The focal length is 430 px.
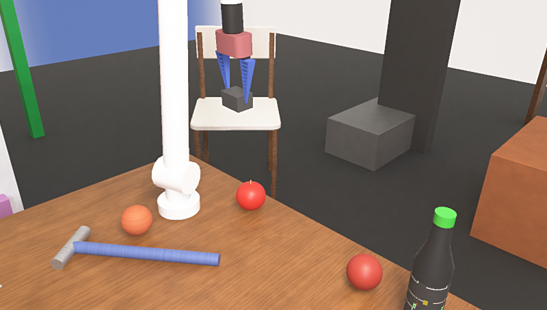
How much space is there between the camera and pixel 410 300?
69.0cm

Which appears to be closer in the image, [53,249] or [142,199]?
[53,249]

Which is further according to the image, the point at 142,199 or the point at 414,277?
the point at 142,199

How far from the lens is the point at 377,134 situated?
2.515 meters

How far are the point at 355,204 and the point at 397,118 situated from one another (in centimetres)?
77.5

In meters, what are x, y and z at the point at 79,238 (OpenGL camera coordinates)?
(-0.403, -0.173, -0.888)

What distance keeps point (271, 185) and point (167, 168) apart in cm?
128.7

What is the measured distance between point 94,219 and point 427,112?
7.492 ft

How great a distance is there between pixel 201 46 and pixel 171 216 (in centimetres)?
146.2

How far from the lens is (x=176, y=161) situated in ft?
3.104

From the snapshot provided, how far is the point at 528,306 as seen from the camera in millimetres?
1663

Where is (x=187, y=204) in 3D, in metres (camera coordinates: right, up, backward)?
(-0.199, -0.115, -0.985)

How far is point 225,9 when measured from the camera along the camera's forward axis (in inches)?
40.75

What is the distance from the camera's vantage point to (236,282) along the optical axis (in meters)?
0.815

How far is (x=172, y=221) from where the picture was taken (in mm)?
986

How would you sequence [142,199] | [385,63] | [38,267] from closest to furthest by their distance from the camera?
[38,267], [142,199], [385,63]

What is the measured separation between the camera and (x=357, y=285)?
77.8 cm
